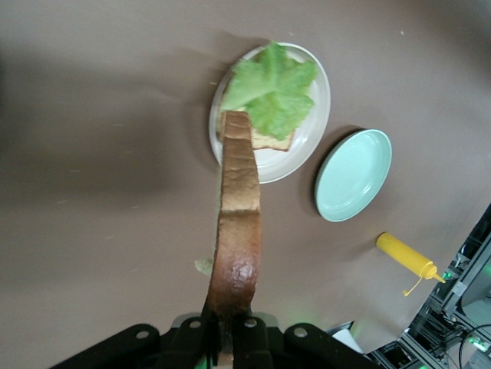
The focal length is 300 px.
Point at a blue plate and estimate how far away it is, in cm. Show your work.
Location: (354, 172)
Endpoints: (326, 218), (378, 130)
Apparent span = sqrt((378 - 326)^2 + (218 - 130)^2) = 102 px
Actual span ≈ 19.7 cm
Depth = focal length * actual span / apparent span = 300 * 19.7 / 102 = 57.9 cm
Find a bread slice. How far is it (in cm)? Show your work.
Location: (238, 250)
Endpoints: (218, 214), (260, 217)
Apparent span = sqrt((260 - 218)^2 + (217 - 214)^2) = 42 px
Actual span ≈ 1.9 cm
Depth = focal length * actual span / apparent span = 300 * 1.9 / 42 = 13.6 cm
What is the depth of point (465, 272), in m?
1.817
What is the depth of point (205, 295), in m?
0.553
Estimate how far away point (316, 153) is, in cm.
53.5
